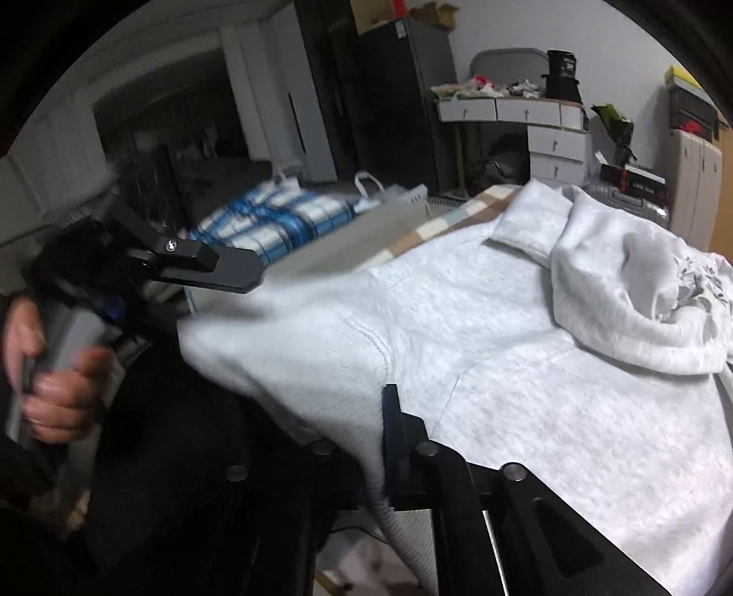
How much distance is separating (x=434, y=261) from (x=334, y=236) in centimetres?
14.8

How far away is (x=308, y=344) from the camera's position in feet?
0.520

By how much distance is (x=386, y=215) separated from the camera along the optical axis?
0.388 metres

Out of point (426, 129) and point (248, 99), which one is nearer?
point (426, 129)

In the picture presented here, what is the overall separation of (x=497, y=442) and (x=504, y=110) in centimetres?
167.9

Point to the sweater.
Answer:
(526, 366)

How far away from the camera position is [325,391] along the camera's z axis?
0.137 meters

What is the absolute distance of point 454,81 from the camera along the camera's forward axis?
1485mm

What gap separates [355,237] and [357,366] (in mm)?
251

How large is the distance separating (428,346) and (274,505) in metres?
0.165

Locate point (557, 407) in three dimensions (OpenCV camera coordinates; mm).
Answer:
(116, 58, 147)

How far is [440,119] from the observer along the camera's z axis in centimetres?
143.8

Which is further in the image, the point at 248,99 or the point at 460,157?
the point at 248,99

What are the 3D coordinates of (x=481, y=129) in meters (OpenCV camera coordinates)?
(0.755, -1.362, 1.611)

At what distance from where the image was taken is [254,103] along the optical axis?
2117 millimetres

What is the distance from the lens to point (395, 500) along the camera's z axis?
2.74 inches

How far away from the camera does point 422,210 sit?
0.396 m
